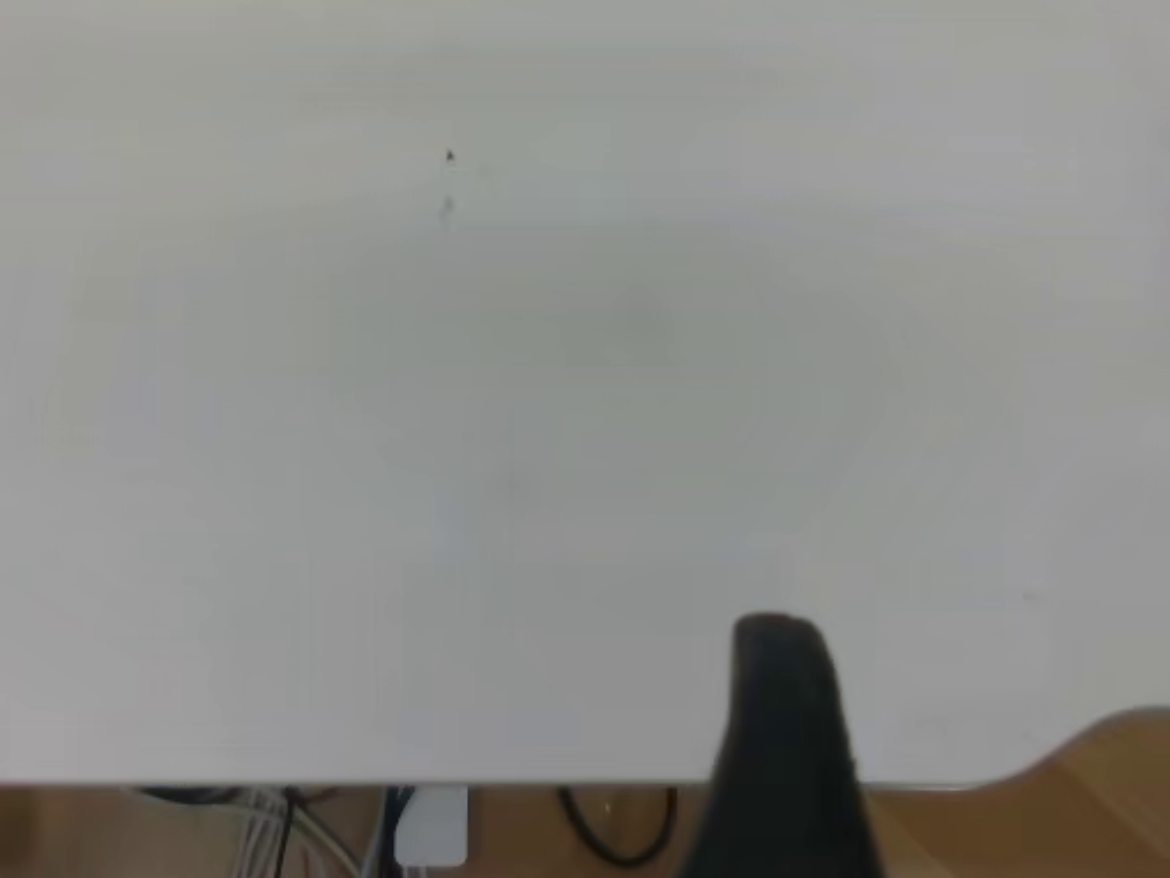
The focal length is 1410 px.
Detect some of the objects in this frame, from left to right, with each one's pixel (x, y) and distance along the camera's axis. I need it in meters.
1. black cable: [183, 796], 1.284 m
2. white power adapter: [431, 833], 1.210 m

